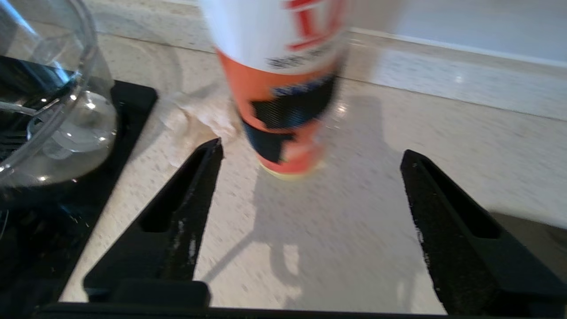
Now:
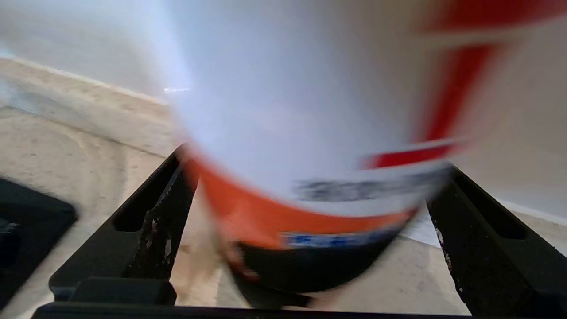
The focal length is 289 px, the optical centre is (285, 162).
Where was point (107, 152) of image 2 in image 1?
[163, 53]
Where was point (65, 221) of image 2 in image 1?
[151, 99]
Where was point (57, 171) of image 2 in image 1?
[134, 69]
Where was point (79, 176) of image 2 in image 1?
[149, 71]
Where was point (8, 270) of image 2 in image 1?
[129, 128]
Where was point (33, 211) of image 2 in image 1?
[129, 95]
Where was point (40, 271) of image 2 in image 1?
[143, 131]
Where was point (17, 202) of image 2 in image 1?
[117, 91]
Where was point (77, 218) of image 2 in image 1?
[158, 97]
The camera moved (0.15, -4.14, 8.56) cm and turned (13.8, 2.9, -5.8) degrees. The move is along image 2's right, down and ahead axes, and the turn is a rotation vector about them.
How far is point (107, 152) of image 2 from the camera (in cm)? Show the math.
Match in image 1: (163, 53)
Lens distortion: small
With the camera's turn undone = (163, 53) rotated by (-13.8, -2.9, 5.8) degrees = (162, 114)
Parallax in x = 162 − 107 = 55 px
Pixels from centre = 162 − 285 = -123 px
Depth = (focal length × move right − pixels from centre × move ahead) / parallax = (289 × 0.15 − (-123) × 8.56) / 55 = (43.35 − (-1052.88)) / 55 = 1096.23 / 55 = 19.9 cm
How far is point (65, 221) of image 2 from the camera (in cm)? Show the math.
Match in image 1: (151, 99)
Lens distortion: small
With the camera's turn undone = (151, 99) rotated by (-13.8, -2.9, 5.8) degrees = (141, 155)
Parallax in x = 141 − 65 = 76 px
Pixels from centre = 141 − 285 = -144 px
Depth = (focal length × move right − pixels from centre × move ahead) / parallax = (289 × 0.15 − (-144) × 8.56) / 76 = (43.35 − (-1232.64)) / 76 = 1275.99 / 76 = 16.8 cm
